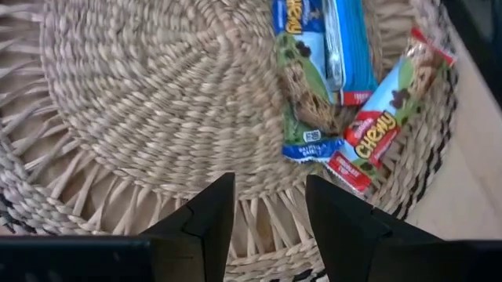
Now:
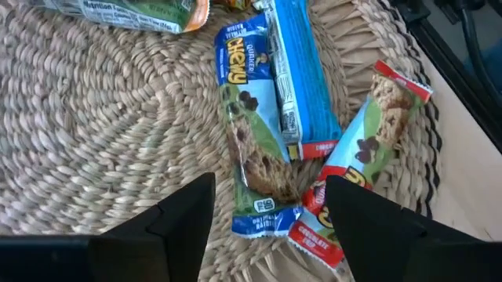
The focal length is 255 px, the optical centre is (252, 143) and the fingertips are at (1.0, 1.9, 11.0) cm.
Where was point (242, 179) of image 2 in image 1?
[293, 114]
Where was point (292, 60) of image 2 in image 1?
[342, 19]
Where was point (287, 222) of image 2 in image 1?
[329, 151]
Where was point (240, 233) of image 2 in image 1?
[290, 156]
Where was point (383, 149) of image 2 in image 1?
[412, 99]
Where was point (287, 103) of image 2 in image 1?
[334, 56]
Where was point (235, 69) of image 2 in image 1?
[292, 20]
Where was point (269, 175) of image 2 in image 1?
[318, 111]
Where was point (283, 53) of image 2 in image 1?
[334, 11]
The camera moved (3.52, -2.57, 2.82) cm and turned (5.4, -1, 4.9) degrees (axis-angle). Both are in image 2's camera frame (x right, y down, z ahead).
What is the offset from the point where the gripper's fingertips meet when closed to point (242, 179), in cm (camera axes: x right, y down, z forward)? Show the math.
In image 1: (293, 114)
Lens distortion: small
With the camera's turn undone = (293, 114) rotated by (-5.4, 1, -4.9) degrees = (296, 135)
Parallax in x = 296 - 242 = 54 px
Pixels from centre = 296 - 252 = 44 px
Depth = (focal length * move right - pixels from centre * move ahead) / parallax = (255 * 3.52 - 44 * 2.82) / 54 = (897.6 - 124.08) / 54 = 773.52 / 54 = 14.3 cm
Right of the camera = (x - centre x) * depth / focal length = (242 - 252) * 14.3 / 255 = -0.6 cm
Down from the camera = (y - centre y) * depth / focal length = (179 - 143) * 14.3 / 255 = 2.0 cm
Offset = (right, down, depth) - fingertips = (-0.6, 2.0, 14.3) - (1.0, 1.9, 11.0) = (-1.6, 0.1, 3.3) cm
Would closing now pinch that exact spot? no
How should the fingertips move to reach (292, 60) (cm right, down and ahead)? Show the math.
In image 1: (342, 19)
Lens distortion: small
With the camera's turn undone = (342, 19) rotated by (-5.4, 1, -4.9) degrees = (334, 40)
Parallax in x = 334 - 292 = 42 px
Pixels from centre = 334 - 252 = 82 px
Depth = (focal length * move right - pixels from centre * move ahead) / parallax = (255 * 3.52 - 82 * 2.82) / 42 = (897.6 - 231.24) / 42 = 666.36 / 42 = 15.9 cm
Right of the camera = (x - centre x) * depth / focal length = (292 - 252) * 15.9 / 255 = 2.5 cm
Down from the camera = (y - centre y) * depth / focal length = (60 - 143) * 15.9 / 255 = -5.2 cm
Offset = (right, down, depth) - fingertips = (2.5, -5.2, 15.9) - (1.0, 1.9, 11.0) = (1.5, -7.1, 4.9) cm
Would closing now pinch that exact spot? no
